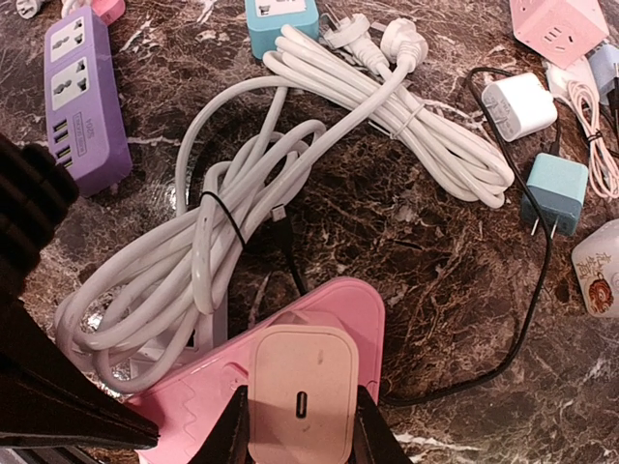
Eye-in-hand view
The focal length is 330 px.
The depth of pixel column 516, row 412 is 17.0 centimeters.
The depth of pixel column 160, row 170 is 20.4 centimeters.
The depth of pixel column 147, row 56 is 22.3 centimeters.
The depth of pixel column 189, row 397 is 12.1 centimeters.
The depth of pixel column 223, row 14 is 22.8 centimeters.
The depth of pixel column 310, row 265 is 19.1 centimeters.
